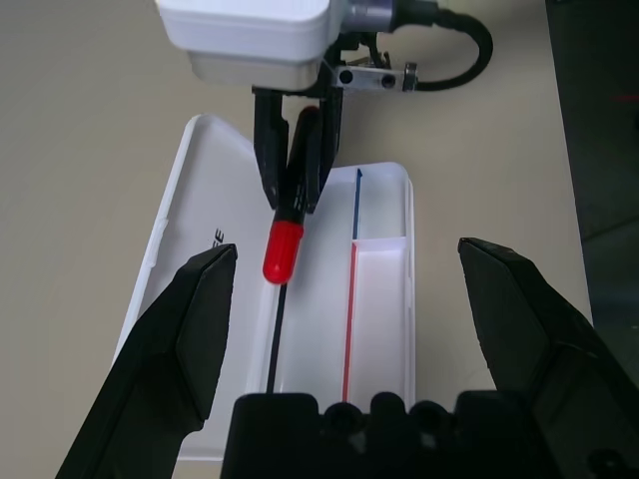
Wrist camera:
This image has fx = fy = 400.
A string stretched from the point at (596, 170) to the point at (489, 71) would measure 95.5 centimeters.
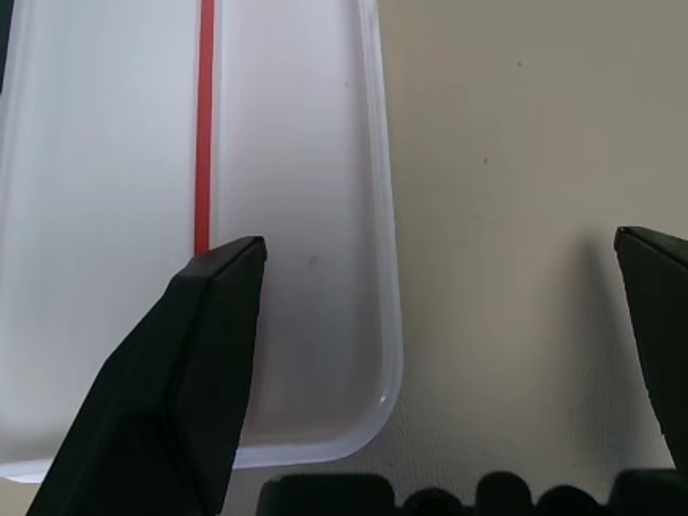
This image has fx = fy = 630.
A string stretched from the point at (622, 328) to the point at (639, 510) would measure 7.2 centimeters.
